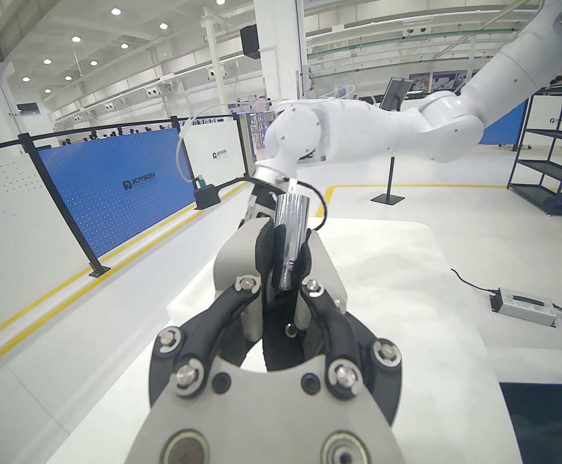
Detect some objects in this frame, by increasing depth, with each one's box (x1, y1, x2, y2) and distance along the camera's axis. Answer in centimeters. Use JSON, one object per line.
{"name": "blue barrier panel", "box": [39, 129, 195, 257], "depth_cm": 194.6}
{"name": "black monitor stand", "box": [371, 156, 404, 206], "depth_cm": 236.8}
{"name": "white barrier panel", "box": [184, 120, 245, 185], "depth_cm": 323.3}
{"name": "black wall speaker", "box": [240, 25, 260, 59], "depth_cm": 425.0}

